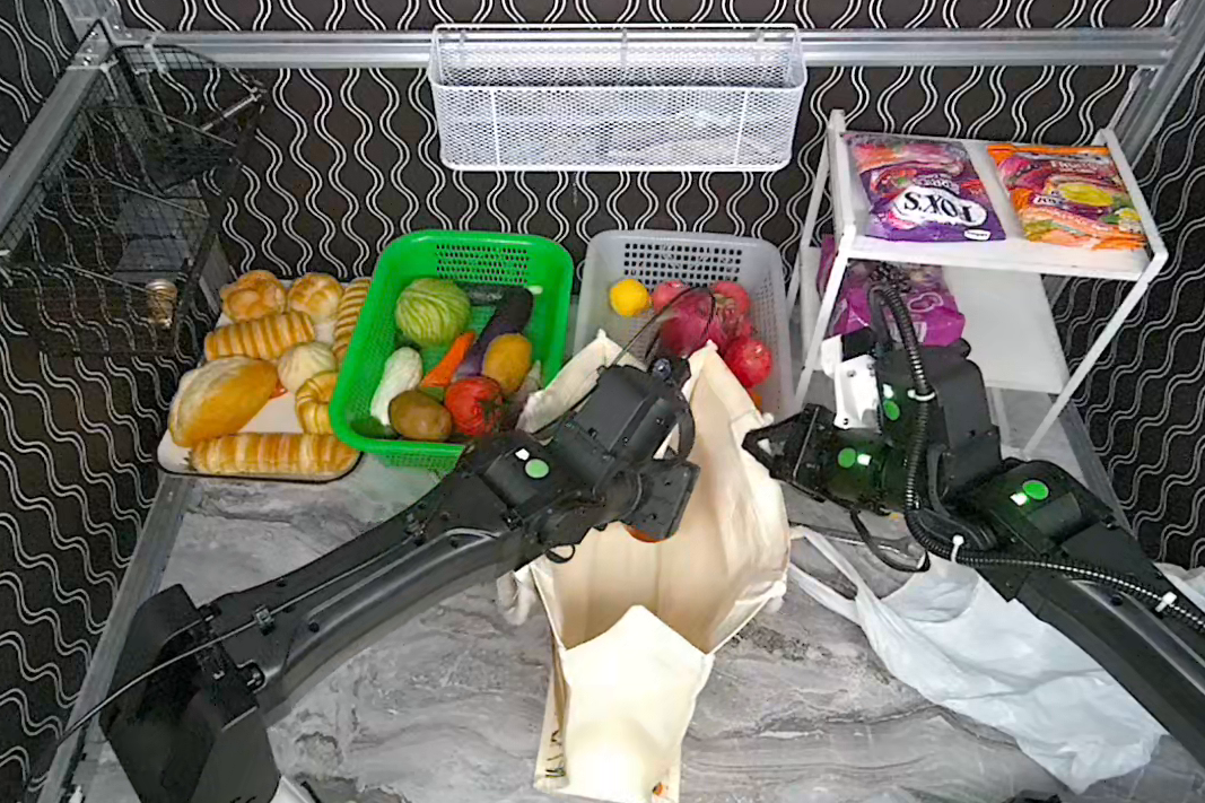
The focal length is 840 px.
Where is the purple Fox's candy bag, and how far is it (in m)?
(911, 189), 0.806 m
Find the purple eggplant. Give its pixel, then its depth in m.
(512, 303), 1.175 m
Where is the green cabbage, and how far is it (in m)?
(428, 311), 1.101 m
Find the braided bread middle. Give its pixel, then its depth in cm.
(252, 337), 113.0 cm
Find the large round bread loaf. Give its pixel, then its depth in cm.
(209, 398), 104.0 cm
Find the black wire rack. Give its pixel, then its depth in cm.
(115, 249), 94.0 cm
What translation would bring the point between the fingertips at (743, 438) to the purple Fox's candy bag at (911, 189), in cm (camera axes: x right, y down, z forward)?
16.9, -23.6, 4.6
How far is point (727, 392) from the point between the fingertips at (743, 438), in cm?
5.1
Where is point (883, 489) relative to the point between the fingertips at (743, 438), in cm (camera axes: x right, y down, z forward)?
7.7, 2.9, -14.1
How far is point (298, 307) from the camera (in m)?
1.176
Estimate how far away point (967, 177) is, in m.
0.836
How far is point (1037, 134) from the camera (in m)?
1.059
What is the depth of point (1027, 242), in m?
0.806
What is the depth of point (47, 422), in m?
0.859
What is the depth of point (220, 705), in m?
0.414
